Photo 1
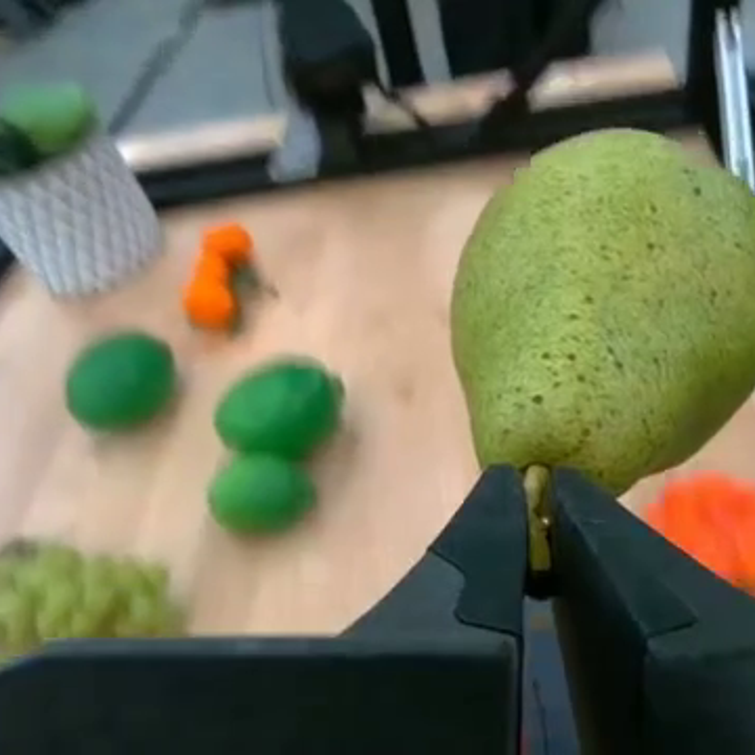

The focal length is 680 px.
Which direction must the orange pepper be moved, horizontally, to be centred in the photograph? left
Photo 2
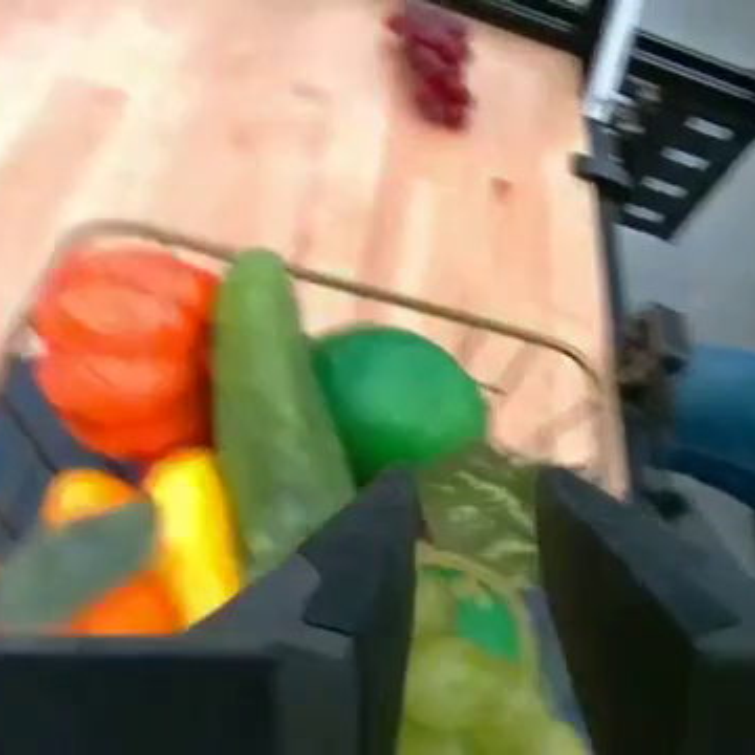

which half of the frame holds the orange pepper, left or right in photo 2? left
